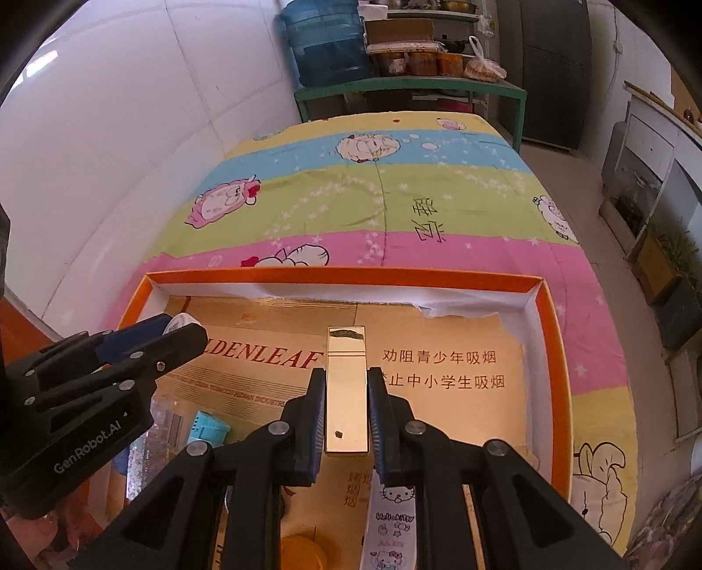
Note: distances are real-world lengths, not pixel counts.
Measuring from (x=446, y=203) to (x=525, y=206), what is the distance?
85mm

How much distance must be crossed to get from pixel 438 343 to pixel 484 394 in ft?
0.130

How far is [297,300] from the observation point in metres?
0.178

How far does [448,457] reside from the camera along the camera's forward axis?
63 mm

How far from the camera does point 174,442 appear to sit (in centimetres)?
12.9

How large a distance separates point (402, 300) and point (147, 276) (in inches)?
8.37

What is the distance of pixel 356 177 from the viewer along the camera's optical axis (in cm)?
26.9

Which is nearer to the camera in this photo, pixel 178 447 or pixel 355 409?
pixel 355 409

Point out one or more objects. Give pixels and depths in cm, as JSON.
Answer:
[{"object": "green metal shelf", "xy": [407, 86], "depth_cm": 64.7}]

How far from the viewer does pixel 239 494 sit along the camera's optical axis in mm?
50

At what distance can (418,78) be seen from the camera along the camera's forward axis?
0.624 metres

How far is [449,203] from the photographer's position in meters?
0.221

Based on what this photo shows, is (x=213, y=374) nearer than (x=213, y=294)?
Yes

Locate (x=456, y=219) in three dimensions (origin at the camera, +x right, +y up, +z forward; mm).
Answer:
(90, 73, 208)

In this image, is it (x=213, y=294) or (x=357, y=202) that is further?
(x=357, y=202)

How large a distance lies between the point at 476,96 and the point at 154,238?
2.039 meters

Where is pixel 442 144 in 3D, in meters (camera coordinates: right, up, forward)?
(0.124, 0.215, 0.298)

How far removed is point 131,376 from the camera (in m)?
0.079
